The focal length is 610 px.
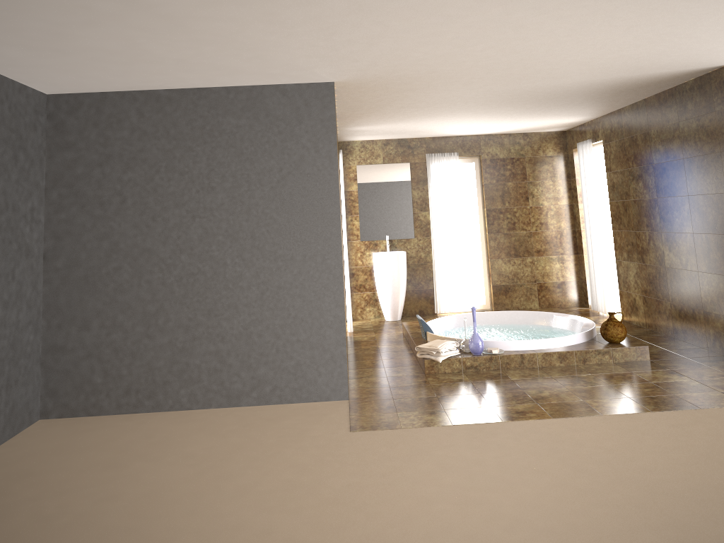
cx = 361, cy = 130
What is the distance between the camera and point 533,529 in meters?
2.64

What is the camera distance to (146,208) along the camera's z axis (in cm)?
485

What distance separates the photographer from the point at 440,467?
11.0 ft

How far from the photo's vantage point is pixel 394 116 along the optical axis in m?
6.91

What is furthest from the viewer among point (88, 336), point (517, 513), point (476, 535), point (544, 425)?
point (88, 336)

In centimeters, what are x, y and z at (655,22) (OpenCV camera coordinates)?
(186, -69, 387)

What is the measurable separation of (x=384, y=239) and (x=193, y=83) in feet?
15.0

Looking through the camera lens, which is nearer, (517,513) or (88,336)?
(517,513)

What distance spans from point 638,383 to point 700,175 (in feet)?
6.75

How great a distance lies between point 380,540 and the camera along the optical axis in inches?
103

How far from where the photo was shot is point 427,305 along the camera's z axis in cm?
853

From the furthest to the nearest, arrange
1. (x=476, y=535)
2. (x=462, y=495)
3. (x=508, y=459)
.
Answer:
(x=508, y=459)
(x=462, y=495)
(x=476, y=535)

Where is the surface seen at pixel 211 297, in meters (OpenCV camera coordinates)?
(-1.18, 1.30, 4.77)

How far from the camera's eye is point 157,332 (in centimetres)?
472

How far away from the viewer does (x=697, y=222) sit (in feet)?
18.8

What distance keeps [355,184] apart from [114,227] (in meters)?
4.34

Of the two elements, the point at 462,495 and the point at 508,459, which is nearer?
the point at 462,495

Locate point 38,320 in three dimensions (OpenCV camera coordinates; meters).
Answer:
(-2.46, 1.44, 4.65)

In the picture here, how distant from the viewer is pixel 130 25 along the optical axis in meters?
3.42

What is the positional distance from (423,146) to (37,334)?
5.56 meters

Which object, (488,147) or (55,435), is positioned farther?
(488,147)

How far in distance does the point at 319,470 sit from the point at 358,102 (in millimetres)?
3403

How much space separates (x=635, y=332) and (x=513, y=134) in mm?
3227
